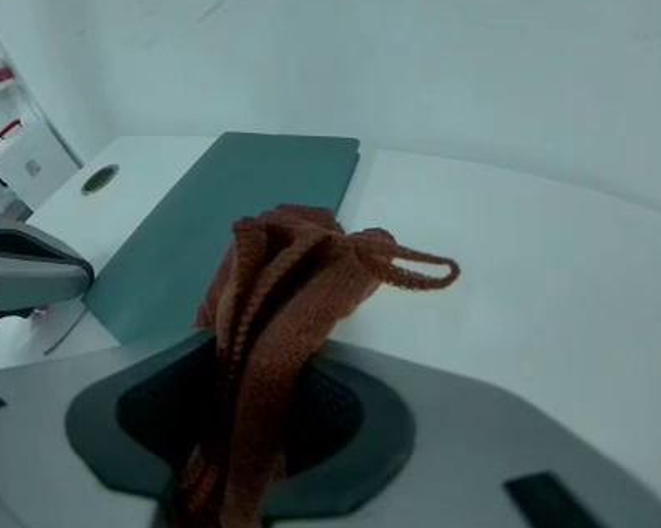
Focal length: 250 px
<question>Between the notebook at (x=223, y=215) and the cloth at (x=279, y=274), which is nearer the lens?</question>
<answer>the cloth</answer>
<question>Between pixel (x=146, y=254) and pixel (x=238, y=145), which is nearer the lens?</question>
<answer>pixel (x=146, y=254)</answer>
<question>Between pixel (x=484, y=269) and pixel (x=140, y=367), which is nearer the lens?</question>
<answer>pixel (x=140, y=367)</answer>
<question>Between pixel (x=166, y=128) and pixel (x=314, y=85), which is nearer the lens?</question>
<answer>pixel (x=314, y=85)</answer>
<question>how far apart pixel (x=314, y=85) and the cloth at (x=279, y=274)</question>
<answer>around 18.8 centimetres</answer>
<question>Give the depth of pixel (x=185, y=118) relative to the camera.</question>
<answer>around 26.1 centimetres</answer>
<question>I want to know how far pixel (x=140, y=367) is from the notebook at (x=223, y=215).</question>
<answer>around 12.9 centimetres</answer>
